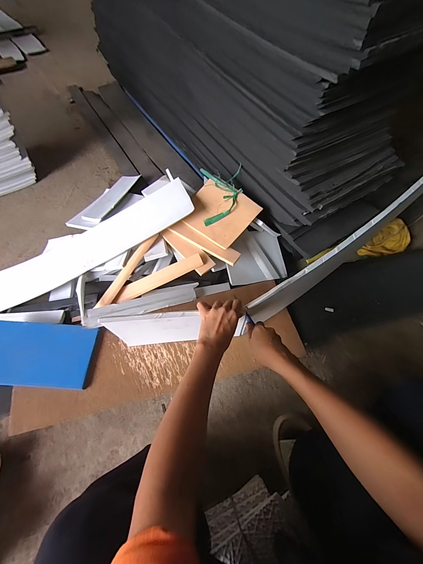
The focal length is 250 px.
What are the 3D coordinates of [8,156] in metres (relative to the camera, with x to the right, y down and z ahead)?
(-0.758, -0.468, 0.935)

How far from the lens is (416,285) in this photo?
0.758 meters

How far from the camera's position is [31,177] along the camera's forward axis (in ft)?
3.386

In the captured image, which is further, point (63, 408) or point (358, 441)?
point (63, 408)

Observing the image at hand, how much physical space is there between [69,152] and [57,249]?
615 mm

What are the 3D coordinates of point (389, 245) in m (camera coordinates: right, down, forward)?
(0.582, -0.120, 0.819)

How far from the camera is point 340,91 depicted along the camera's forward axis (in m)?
0.447

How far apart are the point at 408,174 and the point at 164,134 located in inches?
40.88

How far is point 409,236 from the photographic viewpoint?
0.819 metres

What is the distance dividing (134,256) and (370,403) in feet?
2.490

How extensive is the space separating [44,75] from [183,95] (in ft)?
4.505

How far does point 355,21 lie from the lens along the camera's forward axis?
35.7 centimetres

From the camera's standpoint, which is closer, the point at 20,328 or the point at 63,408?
the point at 63,408

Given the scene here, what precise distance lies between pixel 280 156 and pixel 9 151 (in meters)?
0.993

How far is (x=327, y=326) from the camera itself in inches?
27.52

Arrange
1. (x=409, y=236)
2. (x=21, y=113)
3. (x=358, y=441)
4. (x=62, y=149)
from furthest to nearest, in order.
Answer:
(x=21, y=113) → (x=62, y=149) → (x=409, y=236) → (x=358, y=441)

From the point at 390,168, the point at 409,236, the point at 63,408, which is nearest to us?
the point at 63,408

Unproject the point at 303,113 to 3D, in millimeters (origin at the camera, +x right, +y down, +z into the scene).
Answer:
(186, -341, 506)

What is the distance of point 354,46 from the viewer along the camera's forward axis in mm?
373

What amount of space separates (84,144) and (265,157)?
1.012 meters

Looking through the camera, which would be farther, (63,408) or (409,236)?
(409,236)

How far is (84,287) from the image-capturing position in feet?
2.341

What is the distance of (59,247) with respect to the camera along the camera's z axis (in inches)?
33.53
